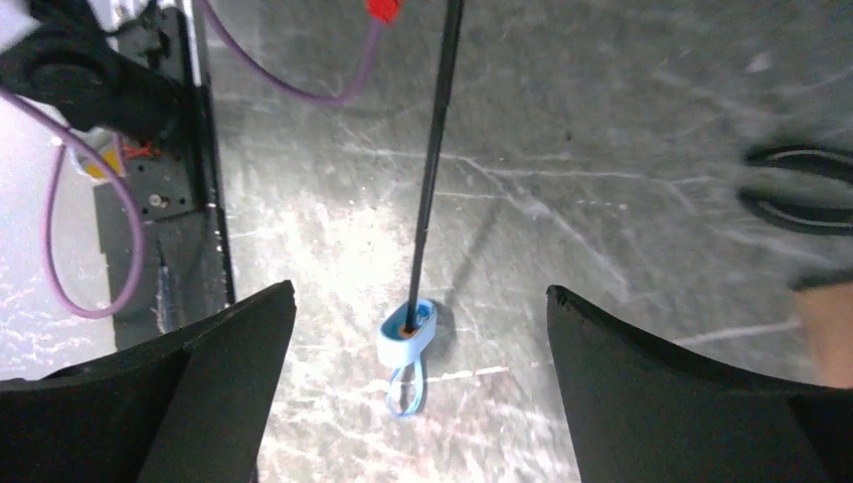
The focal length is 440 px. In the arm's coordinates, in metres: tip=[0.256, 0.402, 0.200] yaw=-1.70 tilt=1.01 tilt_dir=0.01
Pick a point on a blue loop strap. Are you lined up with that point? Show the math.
Blue loop strap: at (409, 410)
Spot straight below the gripper: (480, 293)
Gap right in the picture ≈ -0.055 m
Gap up in the picture ≈ -0.090 m
Picture right, in the arm's axes = (cos(yaw), sin(yaw)) = (cos(-1.70), sin(-1.70)) = (-0.129, -0.992)
Picture up, in the arm's axes = (-sin(yaw), cos(yaw)) = (0.992, -0.129)
Move = gap right × picture right + gap up × picture up = -0.055 × (-0.129, -0.992) + (-0.090) × (0.992, -0.129) = (-0.082, 0.066) m
Target = tip + move = (0.256, 0.402) + (-0.082, 0.066) = (0.174, 0.468) m
Distance to move = √((-0.082)² + 0.066²) = 0.105 m
Lined up (within 0.02 m)? 0.105 ≥ 0.02, so no
